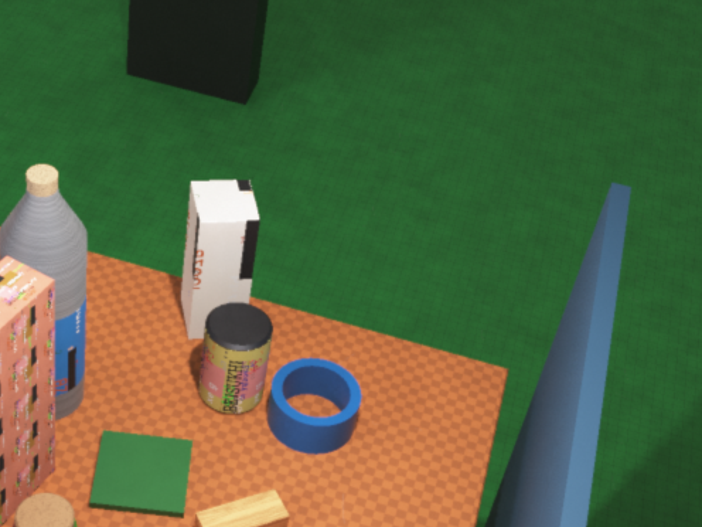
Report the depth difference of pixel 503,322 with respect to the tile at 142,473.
138 centimeters
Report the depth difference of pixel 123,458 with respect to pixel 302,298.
-133 centimeters
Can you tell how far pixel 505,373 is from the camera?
157 centimeters
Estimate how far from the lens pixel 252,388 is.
143 centimeters
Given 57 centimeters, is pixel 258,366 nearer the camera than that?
no
